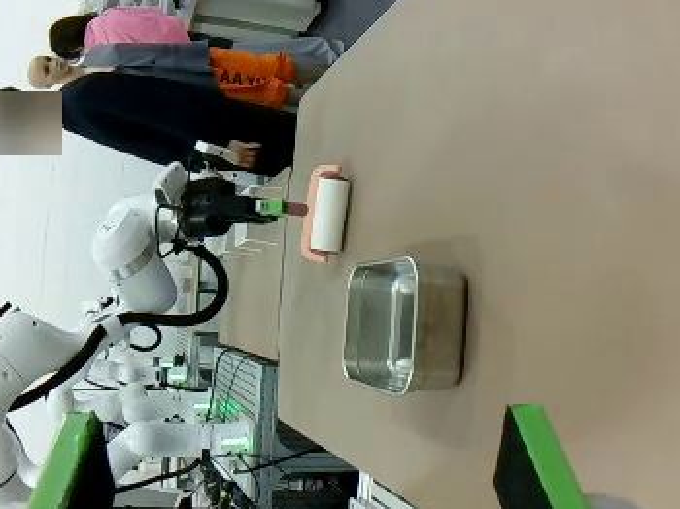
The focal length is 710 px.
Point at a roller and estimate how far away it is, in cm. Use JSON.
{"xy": [331, 185], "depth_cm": 97.5}
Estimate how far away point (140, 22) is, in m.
3.746
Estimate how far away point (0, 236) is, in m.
4.679
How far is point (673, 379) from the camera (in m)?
0.377
